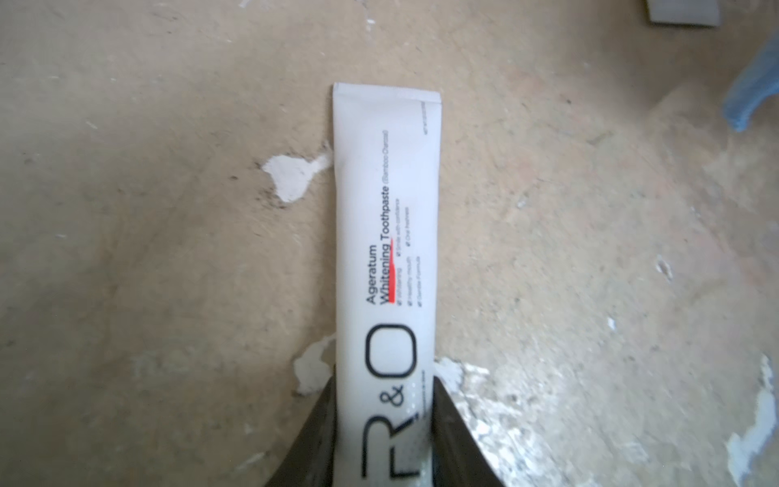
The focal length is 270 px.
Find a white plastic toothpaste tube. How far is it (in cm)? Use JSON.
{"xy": [385, 120], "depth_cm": 10.8}
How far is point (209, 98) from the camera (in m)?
0.120
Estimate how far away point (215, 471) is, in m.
0.090
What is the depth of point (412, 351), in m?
0.079
